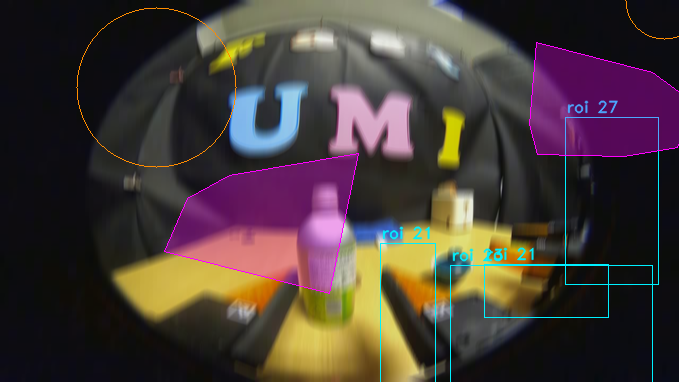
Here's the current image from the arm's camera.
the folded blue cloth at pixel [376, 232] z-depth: 57.1 cm.
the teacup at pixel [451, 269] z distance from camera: 19.9 cm.
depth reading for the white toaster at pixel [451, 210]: 57.6 cm.
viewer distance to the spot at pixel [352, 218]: 65.0 cm.
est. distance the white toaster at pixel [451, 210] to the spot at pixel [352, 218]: 40.0 cm.
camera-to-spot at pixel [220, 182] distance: 56.0 cm.
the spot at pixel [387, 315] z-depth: 16.7 cm.
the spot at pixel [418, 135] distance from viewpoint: 62.9 cm.
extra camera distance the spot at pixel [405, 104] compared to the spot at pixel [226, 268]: 31.0 cm.
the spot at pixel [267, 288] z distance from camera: 10.2 cm.
